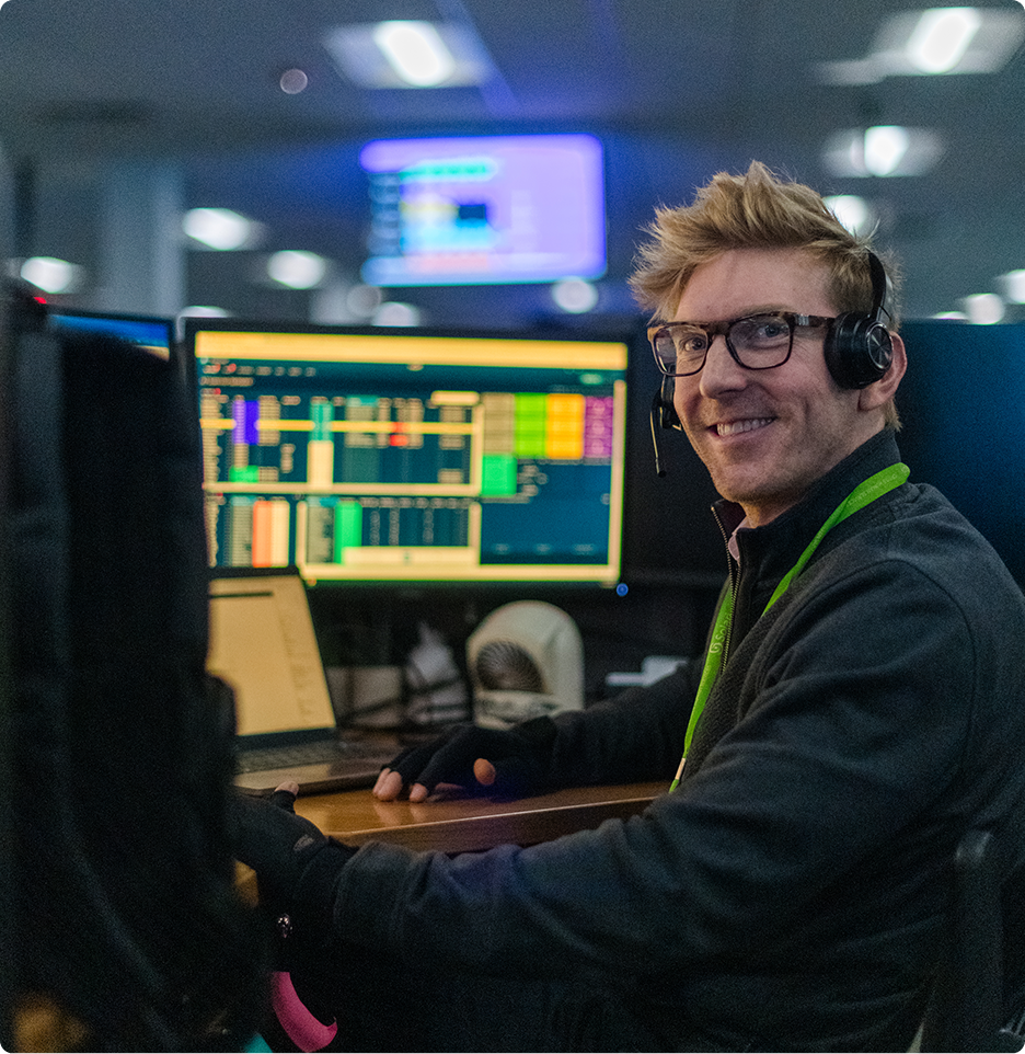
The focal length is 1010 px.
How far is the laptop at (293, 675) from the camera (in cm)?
141.0
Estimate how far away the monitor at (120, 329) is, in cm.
130.2
